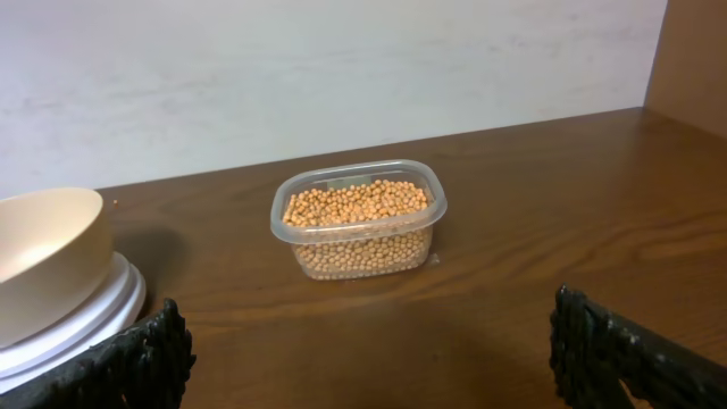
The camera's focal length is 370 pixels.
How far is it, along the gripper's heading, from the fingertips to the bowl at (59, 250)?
15.4 centimeters
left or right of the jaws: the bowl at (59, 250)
left
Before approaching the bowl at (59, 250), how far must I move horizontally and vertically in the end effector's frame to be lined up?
left: 22.0 centimeters and down: 7.1 centimeters
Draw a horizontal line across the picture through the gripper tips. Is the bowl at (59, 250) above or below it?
above
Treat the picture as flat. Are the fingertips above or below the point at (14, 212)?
below
